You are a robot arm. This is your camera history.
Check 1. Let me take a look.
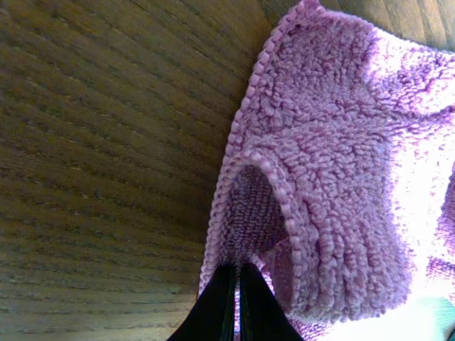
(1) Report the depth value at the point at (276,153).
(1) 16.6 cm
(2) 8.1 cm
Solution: 2
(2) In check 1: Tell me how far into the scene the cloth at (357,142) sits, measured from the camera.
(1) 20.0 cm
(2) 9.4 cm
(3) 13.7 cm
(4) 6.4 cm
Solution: 2
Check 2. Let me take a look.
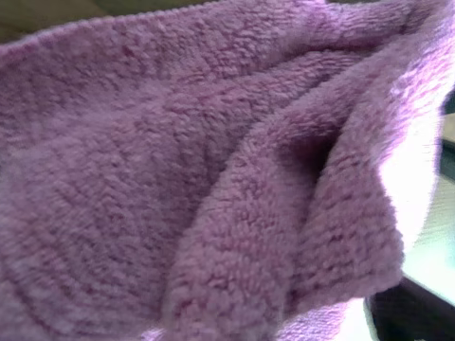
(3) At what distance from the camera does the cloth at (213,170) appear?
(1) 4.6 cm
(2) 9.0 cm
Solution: 2
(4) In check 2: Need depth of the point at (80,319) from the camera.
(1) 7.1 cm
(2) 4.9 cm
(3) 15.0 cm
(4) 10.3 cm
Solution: 1
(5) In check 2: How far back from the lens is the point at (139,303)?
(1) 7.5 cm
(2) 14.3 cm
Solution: 1
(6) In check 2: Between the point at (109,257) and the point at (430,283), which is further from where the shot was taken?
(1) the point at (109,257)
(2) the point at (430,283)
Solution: 2
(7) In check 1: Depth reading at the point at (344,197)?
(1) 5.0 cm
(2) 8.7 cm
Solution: 2
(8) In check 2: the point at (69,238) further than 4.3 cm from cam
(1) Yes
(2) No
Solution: 1
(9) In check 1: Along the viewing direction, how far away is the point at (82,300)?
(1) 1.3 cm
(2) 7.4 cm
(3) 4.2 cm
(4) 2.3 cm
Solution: 2
